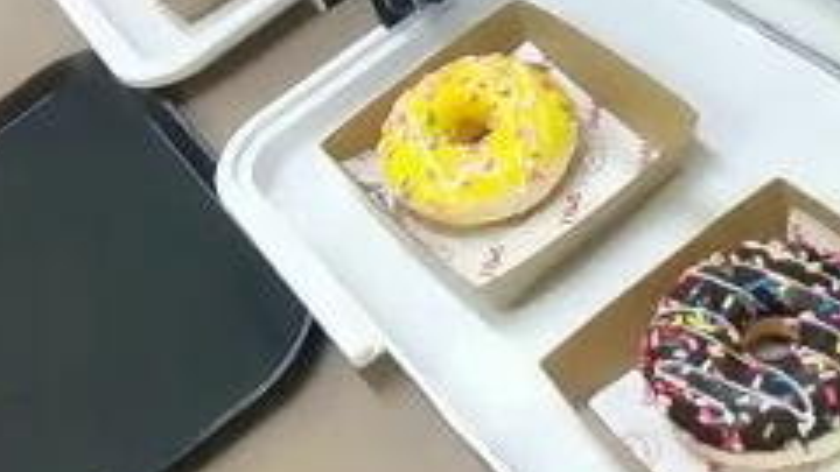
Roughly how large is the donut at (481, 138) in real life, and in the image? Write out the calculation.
True size ≈ 9.4 cm
Edge pixels: (379, 141), (579, 141)
Apparent size = 579 - 379 = 200 px
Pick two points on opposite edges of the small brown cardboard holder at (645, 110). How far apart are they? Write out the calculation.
True size ≈ 13.0 cm
Edge pixels: (406, 236), (615, 56)
Apparent size = √((615 - 406)² + (236 - 56)²) = 276 px
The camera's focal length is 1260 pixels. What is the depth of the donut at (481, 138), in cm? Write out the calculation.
Distance from the camera = focal length × true size / apparent size = 1260 × 9.4 / 200 = 59.2 cm
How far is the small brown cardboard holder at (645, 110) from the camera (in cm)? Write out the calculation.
Distance from the camera = focal length × true size / apparent size = 1260 × 13.0 / 276 = 59.3 cm
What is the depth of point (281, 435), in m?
0.546
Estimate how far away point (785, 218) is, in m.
0.501
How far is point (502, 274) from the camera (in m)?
0.535
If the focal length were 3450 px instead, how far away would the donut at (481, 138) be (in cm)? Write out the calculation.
Distance from the camera = focal length × true size / apparent size = 3450 × 9.4 / 200 = 162.2 cm
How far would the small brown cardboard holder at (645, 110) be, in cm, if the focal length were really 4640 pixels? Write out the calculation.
Distance from the camera = focal length × true size / apparent size = 4640 × 13.0 / 276 = 218.6 cm
